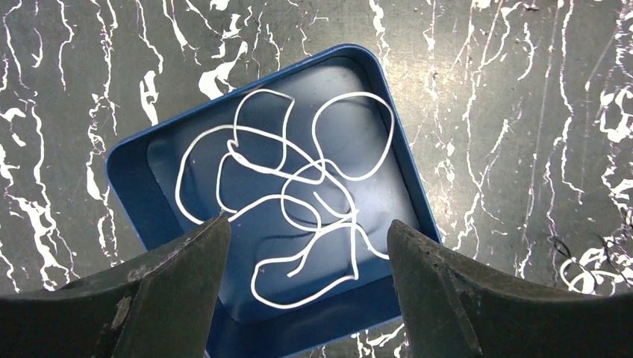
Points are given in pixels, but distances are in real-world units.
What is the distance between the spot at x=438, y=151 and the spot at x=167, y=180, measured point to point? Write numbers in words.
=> nine inches
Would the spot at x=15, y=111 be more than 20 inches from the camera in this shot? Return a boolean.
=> false
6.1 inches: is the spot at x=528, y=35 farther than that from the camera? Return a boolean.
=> true
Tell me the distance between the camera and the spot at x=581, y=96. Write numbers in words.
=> ten inches
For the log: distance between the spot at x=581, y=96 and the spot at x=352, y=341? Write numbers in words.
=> eleven inches
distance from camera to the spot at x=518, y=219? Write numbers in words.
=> eleven inches
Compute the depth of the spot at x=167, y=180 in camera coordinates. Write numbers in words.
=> ten inches
